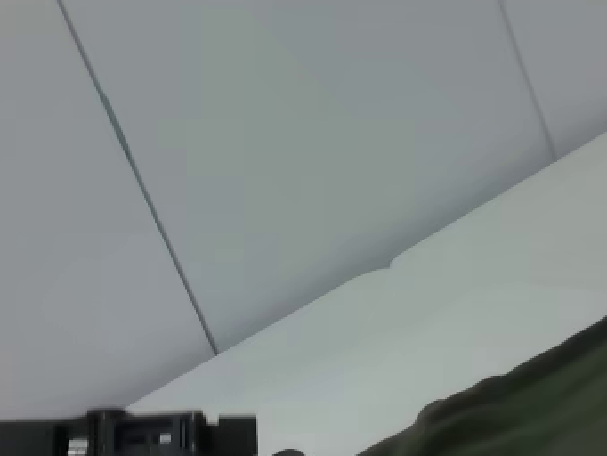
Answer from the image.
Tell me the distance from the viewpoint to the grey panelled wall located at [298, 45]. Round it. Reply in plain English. The picture puts the grey panelled wall located at [298, 45] at a depth of 91 cm.
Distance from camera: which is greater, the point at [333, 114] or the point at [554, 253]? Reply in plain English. Between the point at [333, 114] and the point at [554, 253], the more distant from the lens is the point at [333, 114].
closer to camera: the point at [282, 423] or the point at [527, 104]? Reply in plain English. Of the point at [282, 423] and the point at [527, 104], the camera is closer to the point at [282, 423].
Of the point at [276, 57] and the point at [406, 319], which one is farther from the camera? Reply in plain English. Between the point at [406, 319] and the point at [276, 57], the greater distance from the camera belongs to the point at [276, 57].
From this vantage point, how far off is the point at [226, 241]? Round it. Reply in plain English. The point at [226, 241] is at a depth of 90 cm.
